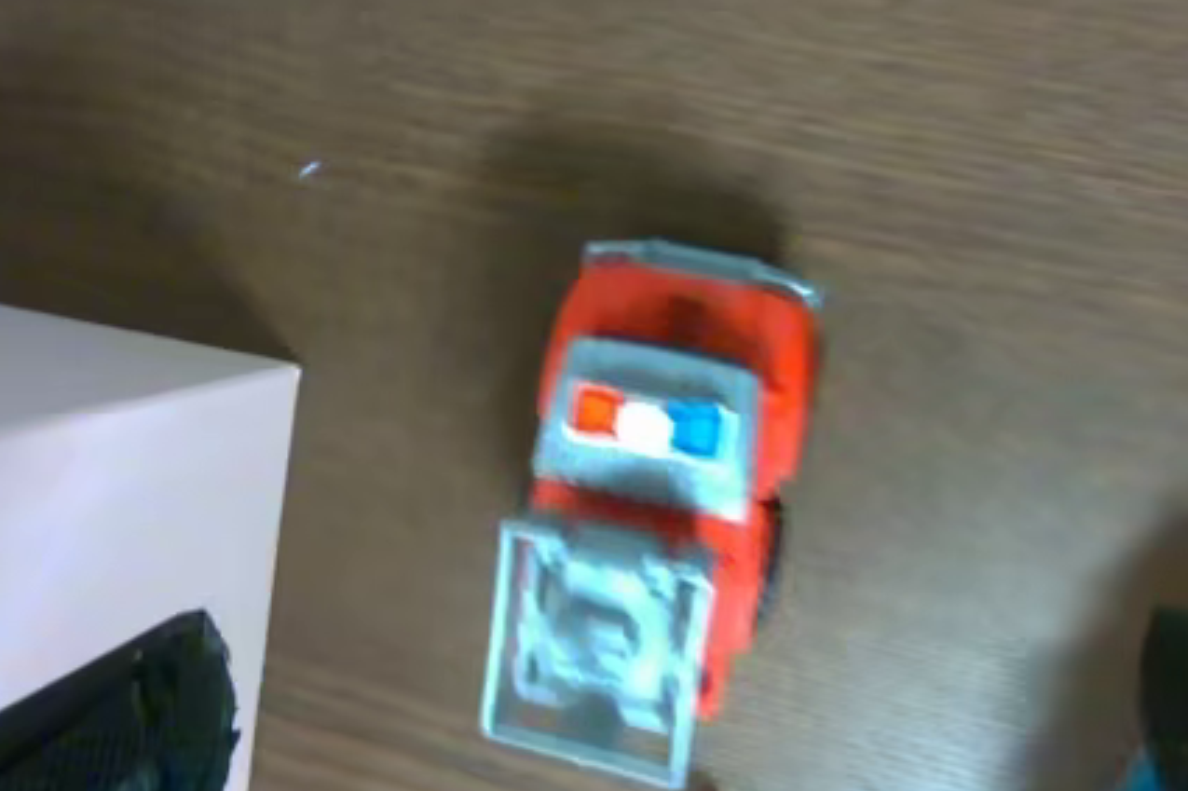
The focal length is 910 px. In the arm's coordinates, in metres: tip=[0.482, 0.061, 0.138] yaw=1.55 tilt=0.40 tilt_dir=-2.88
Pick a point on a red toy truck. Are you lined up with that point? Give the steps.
Red toy truck: at (641, 546)
Going straight down, the gripper lands at: (707, 504)
Gap right in the picture ≈ -0.011 m
Gap up in the picture ≈ -0.006 m
Picture right, in the arm's axes = (cos(yaw), sin(yaw)) = (cos(1.55), sin(1.55)) = (0.021, 1.000)
Picture up, in the arm's axes = (-sin(yaw), cos(yaw)) = (-1.000, 0.021)
Move = gap right × picture right + gap up × picture up = -0.011 × (0.021, 1.000) + (-0.006) × (-1.000, 0.021) = (0.006, -0.011) m
Goal = tip + move = (0.482, 0.061) + (0.006, -0.011) = (0.488, 0.050) m
Distance to move = √(0.006² + (-0.011)²) = 0.013 m
Lined up (within 0.02 m)? 0.013 < 0.02, so yes
